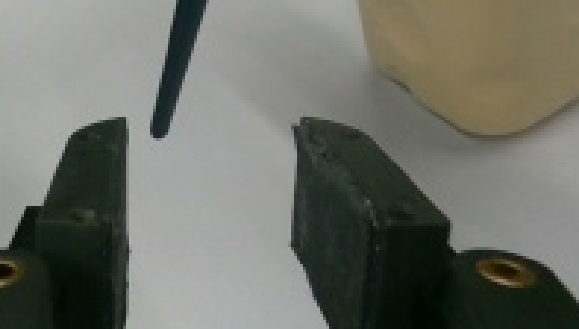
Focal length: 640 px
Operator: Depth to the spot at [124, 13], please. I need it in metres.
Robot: 0.371 metres
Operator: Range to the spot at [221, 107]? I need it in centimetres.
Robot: 30.3 centimetres
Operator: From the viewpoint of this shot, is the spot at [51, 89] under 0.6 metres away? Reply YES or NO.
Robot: YES
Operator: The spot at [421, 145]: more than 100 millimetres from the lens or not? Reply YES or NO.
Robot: YES
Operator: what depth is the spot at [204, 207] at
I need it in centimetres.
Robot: 26.8 centimetres
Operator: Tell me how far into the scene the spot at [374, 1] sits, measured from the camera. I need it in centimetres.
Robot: 24.5 centimetres
